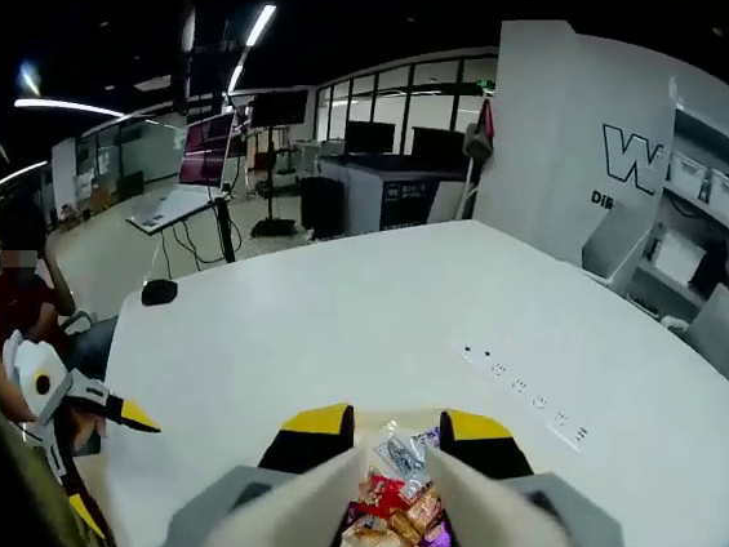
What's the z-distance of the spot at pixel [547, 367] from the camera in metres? around 0.35 m
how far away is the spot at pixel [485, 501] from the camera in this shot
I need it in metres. around 0.04 m
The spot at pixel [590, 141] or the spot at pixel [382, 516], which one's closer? the spot at pixel [382, 516]
